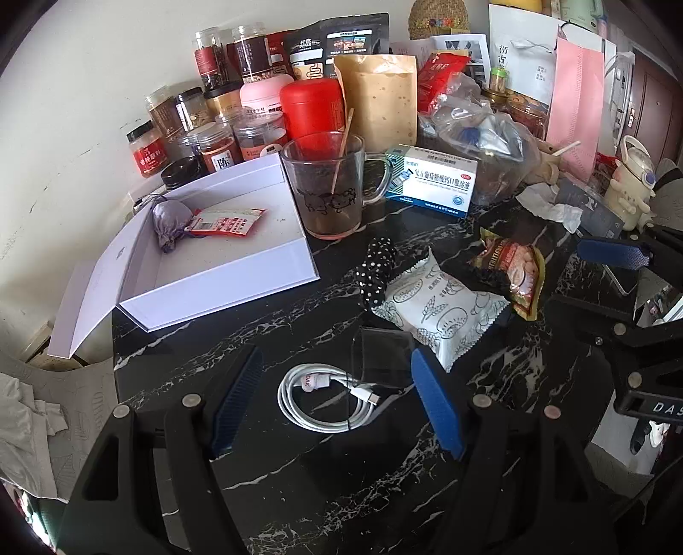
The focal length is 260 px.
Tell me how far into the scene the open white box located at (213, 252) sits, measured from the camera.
32.2 cm

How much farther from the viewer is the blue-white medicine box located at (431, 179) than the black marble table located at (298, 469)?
13.9 cm

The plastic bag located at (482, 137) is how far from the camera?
26.2 cm

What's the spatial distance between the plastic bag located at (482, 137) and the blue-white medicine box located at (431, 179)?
9.2 cm

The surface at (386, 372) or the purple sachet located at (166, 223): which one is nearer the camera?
the surface at (386, 372)

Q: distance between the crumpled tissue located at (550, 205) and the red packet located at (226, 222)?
49.4 cm

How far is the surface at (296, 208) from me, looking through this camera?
27.1 cm

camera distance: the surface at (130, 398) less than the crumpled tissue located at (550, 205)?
yes

